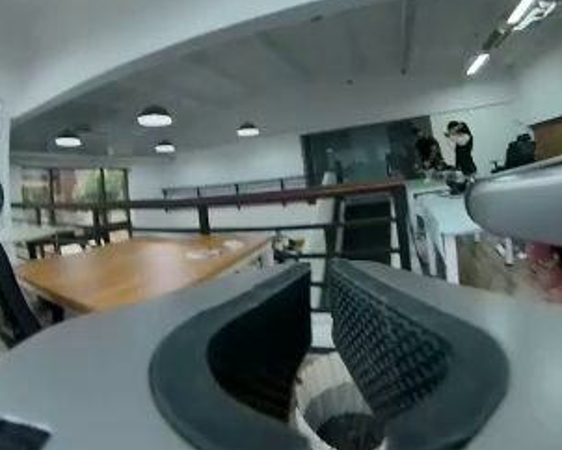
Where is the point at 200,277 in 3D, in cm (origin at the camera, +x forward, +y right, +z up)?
(103.4, -28.5, -19.4)

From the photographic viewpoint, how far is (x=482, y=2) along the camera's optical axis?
107.27 inches

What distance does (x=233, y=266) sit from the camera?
1.248 m

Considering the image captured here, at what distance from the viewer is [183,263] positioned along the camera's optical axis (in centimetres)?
121.9

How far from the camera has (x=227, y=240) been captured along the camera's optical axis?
1.557 meters

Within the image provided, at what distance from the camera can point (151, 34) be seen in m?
1.790

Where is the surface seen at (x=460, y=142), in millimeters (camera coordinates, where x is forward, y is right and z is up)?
(3119, 2363, 972)

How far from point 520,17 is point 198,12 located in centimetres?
410.8

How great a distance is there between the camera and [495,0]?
2.621 m

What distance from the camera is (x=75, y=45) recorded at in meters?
2.219

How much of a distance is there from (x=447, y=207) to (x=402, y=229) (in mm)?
434

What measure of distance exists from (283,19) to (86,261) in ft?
5.841

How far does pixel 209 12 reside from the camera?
5.158 feet

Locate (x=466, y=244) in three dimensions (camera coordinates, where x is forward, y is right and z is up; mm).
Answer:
(2897, 2084, -338)

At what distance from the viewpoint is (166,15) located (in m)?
1.717
